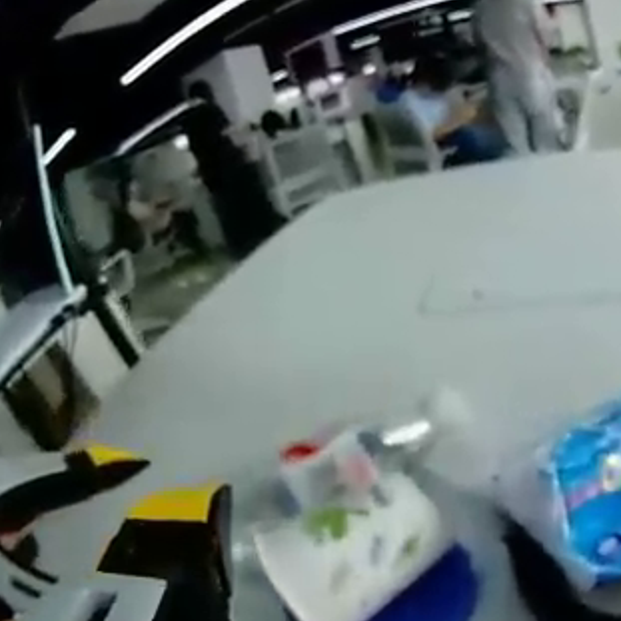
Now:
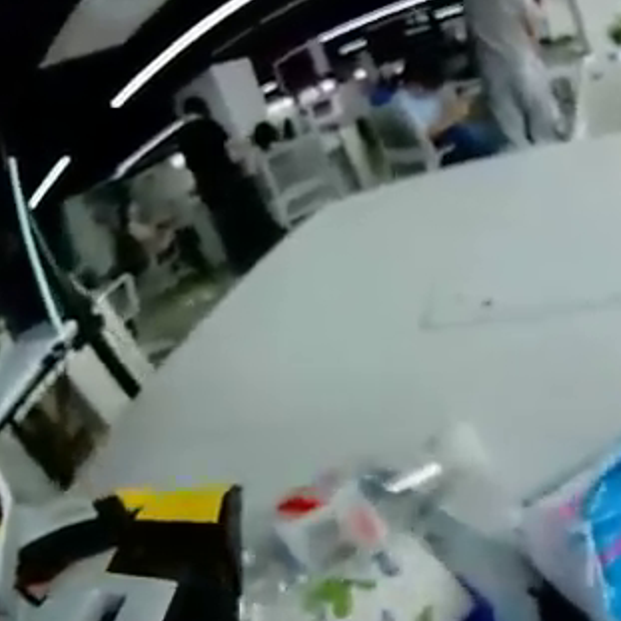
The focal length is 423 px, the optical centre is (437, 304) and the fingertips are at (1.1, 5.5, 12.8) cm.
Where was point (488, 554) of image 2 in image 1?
[467, 505]
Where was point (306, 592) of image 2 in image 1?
[306, 518]
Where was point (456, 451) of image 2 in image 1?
[444, 413]
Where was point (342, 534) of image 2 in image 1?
[339, 476]
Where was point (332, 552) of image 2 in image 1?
[329, 491]
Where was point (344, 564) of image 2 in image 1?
[340, 498]
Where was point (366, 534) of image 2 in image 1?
[361, 476]
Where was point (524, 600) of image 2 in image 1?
[497, 546]
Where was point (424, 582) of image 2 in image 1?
[412, 514]
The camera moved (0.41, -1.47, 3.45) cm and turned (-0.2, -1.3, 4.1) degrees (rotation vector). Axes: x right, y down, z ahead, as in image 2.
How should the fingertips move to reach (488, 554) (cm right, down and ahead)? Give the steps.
In image 1: (467, 505)
Lens distortion: too large to triangulate
Depth by eye ≈ 19.3 cm
Right of the camera ≈ 2.7 cm
Down from the camera ≈ 13.1 cm
Offset = (right, down, depth) - fingertips = (2.7, 13.1, 19.3) - (1.1, 5.5, 12.8) = (1.6, 7.6, 6.5) cm
Would the fingertips close on that exact spot? no
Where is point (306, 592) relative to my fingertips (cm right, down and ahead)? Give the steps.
In image 1: (306, 518)
Lens distortion: too large to triangulate
Depth by eye ≈ 13.8 cm
Right of the camera ≈ -5.4 cm
Down from the camera ≈ 11.8 cm
Offset = (right, down, depth) - fingertips = (-5.4, 11.8, 13.8) - (1.1, 5.5, 12.8) = (-6.5, 6.3, 1.0) cm
Would the fingertips close on that exact spot? no
